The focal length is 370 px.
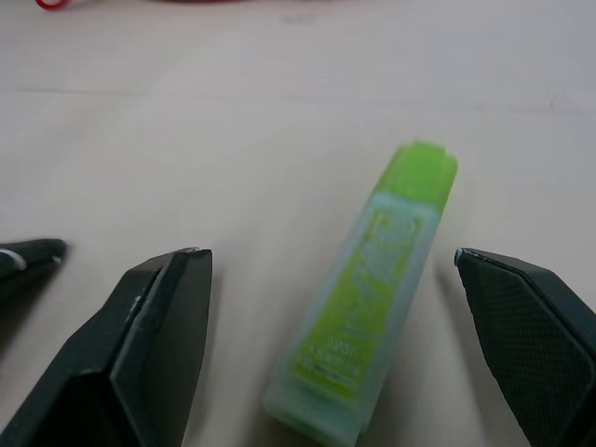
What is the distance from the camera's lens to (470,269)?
0.293 feet

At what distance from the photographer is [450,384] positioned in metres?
0.089

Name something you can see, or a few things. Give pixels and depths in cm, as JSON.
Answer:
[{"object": "stubby pale-green highlighter", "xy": [372, 307], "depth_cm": 8.6}]

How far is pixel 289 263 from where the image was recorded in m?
0.112

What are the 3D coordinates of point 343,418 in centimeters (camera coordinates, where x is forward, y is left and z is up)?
(7.2, -1.0, -3.9)

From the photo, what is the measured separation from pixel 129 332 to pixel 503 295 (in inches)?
2.88

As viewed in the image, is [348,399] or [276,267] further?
[276,267]

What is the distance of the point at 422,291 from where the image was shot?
0.352ft

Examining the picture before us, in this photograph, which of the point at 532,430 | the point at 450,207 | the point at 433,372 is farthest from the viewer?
the point at 450,207

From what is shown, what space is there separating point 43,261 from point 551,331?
0.130m

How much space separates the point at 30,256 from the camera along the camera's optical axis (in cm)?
10.7

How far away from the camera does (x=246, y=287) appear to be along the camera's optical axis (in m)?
0.106

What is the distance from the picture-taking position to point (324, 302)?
8.7cm

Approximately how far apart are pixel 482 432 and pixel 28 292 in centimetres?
12.8

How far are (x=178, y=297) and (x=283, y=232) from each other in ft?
0.173

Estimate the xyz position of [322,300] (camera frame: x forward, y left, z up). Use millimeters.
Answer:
(88, -7, -18)

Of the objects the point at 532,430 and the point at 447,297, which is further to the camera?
the point at 447,297

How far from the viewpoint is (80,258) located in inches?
4.59
